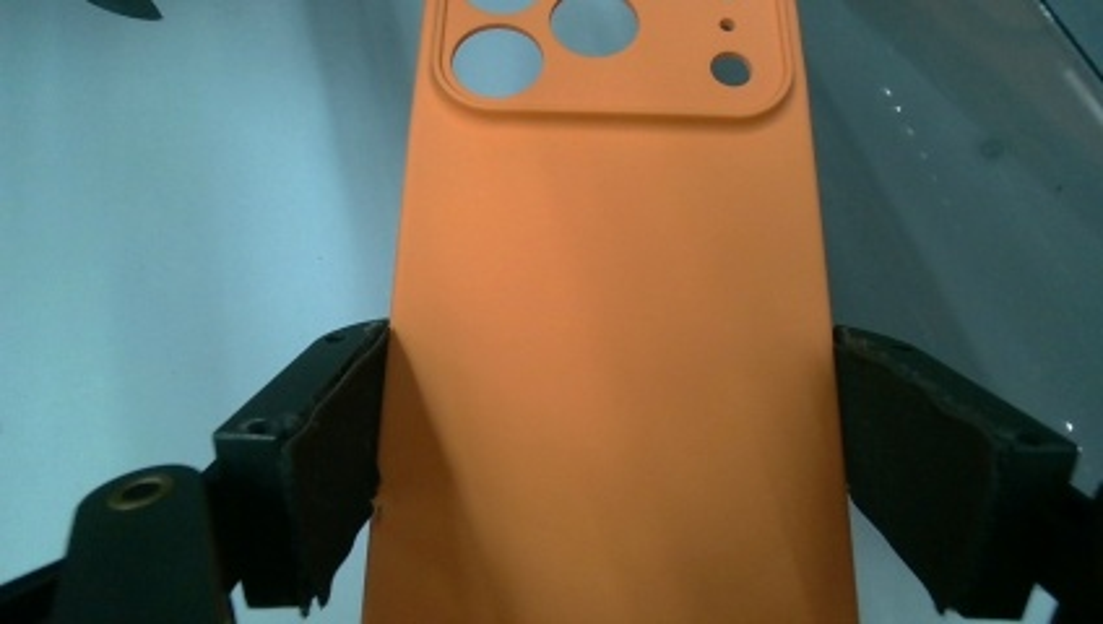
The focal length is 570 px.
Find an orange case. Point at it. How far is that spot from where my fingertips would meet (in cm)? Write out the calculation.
Where the fingertips would meet: pixel (595, 344), depth: about 11.2 cm
Orange case: pixel (610, 451), depth: about 8.0 cm
Forward = object depth - fingertip depth = 8.0 - 11.2 = -3.2 cm
Right of the fingertips: about 0.0 cm
Down from the fingertips: about 1.3 cm
Total distance = sqrt(forward^2 + right^2 + down^2) = sqrt((-3.2)^2 + 0.0^2 + 1.3^2) = 3.5 cm
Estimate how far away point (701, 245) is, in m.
0.09
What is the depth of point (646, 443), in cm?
8.0
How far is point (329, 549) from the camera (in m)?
0.07
